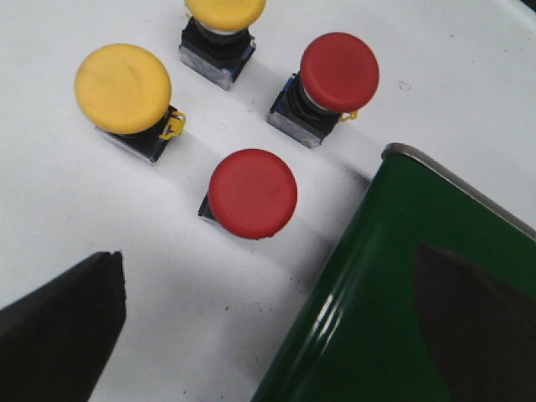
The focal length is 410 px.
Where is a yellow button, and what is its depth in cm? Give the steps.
Location: (121, 84)
Opposite edges: (123, 43), (123, 133)
Size in the image = 133 - 43 = 90 px
Physical size: about 3.8 cm
Distance from the camera = focal length * physical size / size in the image = 410 * 3.8 / 90 = 17.3 cm
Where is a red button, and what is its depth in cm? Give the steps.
Location: (252, 188)
Opposite edges: (216, 169), (289, 218)
Size in the image = sqrt((289 - 216)^2 + (218 - 169)^2) = 88 px
Physical size: about 3.7 cm
Distance from the camera = focal length * physical size / size in the image = 410 * 3.7 / 88 = 17.2 cm
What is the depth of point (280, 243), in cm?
24.5
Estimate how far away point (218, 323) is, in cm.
23.1
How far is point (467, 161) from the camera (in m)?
0.28
